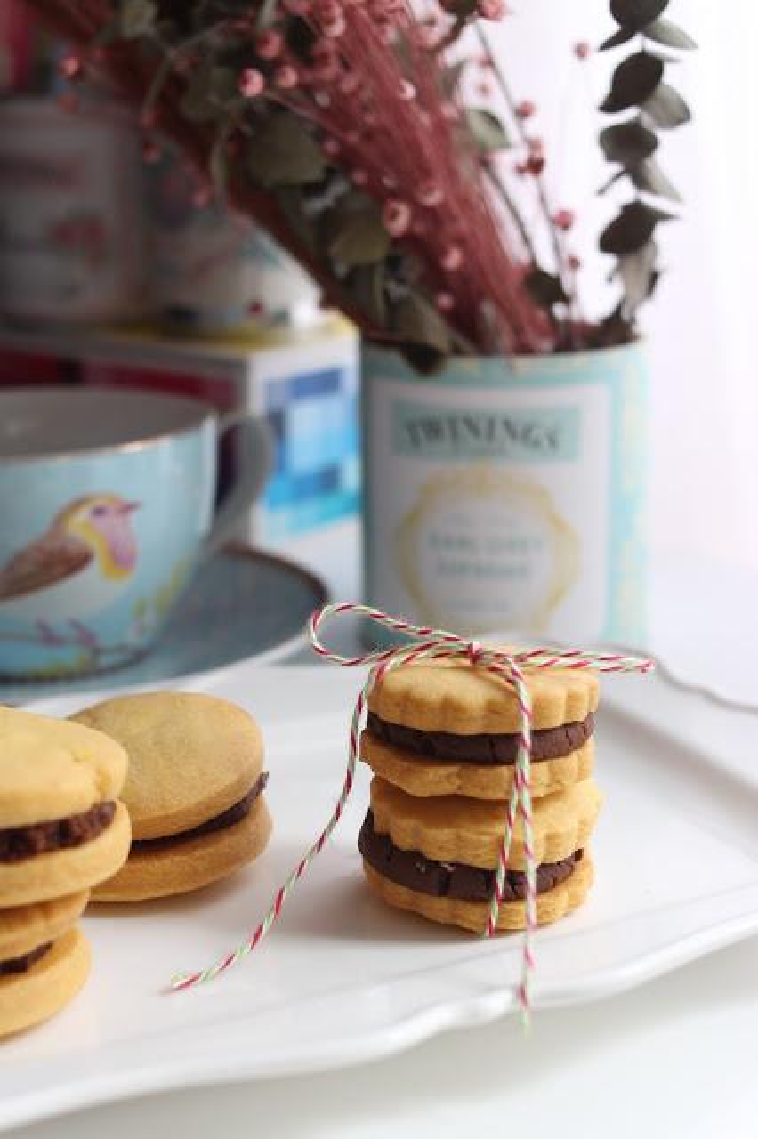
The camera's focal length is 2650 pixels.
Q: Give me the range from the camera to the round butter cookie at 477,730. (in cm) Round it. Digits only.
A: 54
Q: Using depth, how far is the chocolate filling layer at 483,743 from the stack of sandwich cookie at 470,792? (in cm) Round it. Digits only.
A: 1
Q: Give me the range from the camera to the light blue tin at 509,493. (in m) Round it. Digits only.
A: 0.72
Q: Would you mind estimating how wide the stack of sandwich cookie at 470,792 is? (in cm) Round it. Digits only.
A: 5
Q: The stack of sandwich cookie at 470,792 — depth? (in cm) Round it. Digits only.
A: 54
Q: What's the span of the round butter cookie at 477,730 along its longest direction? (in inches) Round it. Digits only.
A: 2
